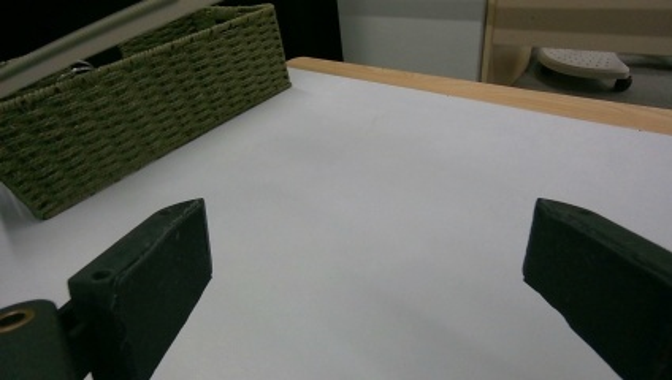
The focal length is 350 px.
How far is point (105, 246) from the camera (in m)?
0.32
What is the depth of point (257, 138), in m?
0.44
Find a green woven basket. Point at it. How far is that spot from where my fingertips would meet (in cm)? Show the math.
Where the fingertips would meet: at (362, 209), depth ≈ 11.2 cm
Green woven basket: at (92, 122), depth ≈ 37.0 cm
Ahead = object depth - fingertip depth = 37.0 - 11.2 = 25.8 cm
Right of the fingertips ≈ -27.2 cm
Down from the fingertips ≈ -7.9 cm
Distance = sqrt(ahead^2 + right^2 + down^2) = sqrt(25.8^2 + (-27.2)^2 + (-7.9)^2) = 38.3 cm
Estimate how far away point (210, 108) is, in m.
0.46
